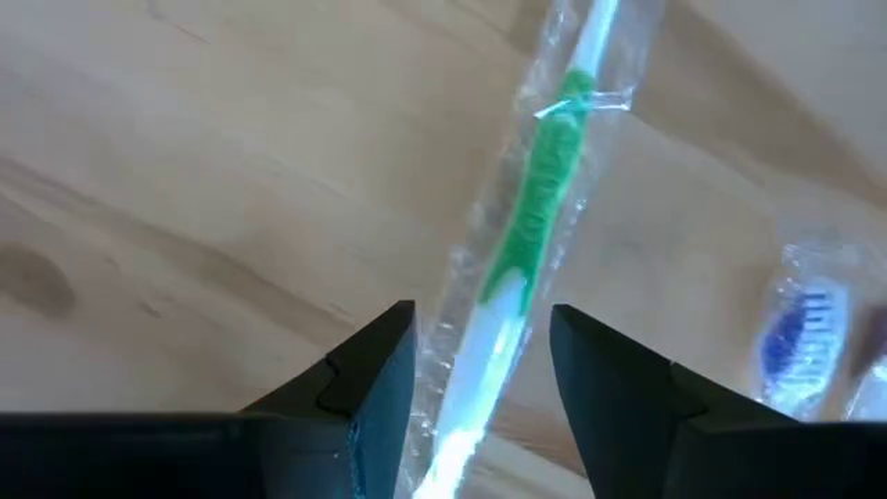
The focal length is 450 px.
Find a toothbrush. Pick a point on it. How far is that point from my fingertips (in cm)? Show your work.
Where the fingertips would meet: at (487, 331), depth ~ 11.0 cm
Toothbrush: at (496, 320), depth ~ 12.3 cm
Forward = object depth - fingertip depth = 12.3 - 11.0 = 1.3 cm
Right of the fingertips ~ 0.4 cm
Down from the fingertips ~ -0.1 cm
Straight-line distance = sqrt(forward**2 + right**2 + down**2) = sqrt(1.3**2 + 0.4**2 + (-0.1)**2) = 1.4 cm
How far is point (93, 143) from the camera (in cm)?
12.0
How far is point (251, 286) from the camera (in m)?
0.125
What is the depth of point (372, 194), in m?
0.119
